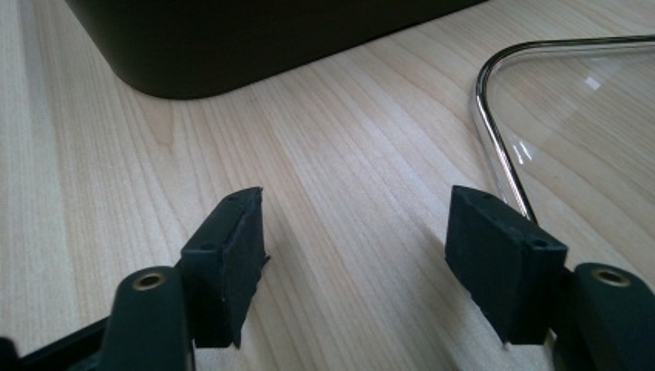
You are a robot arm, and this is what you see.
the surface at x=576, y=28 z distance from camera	17 centimeters
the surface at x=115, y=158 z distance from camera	13 centimeters
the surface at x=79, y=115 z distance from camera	14 centimeters
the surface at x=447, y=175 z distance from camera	12 centimeters
